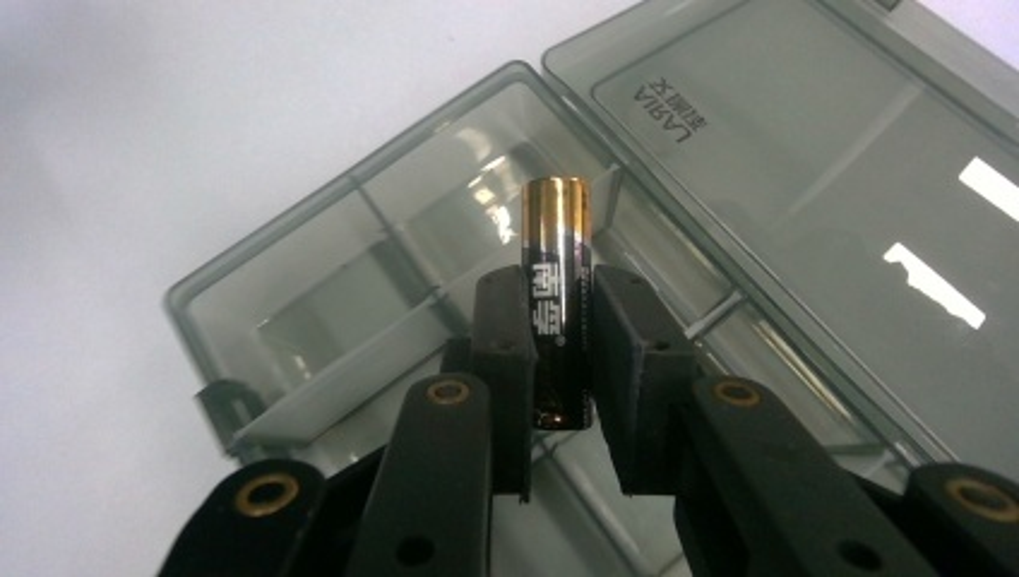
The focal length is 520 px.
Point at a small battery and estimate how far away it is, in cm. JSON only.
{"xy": [556, 203], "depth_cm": 9.6}
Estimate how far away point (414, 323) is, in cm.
14.4
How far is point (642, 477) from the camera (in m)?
0.076
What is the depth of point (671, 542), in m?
0.153
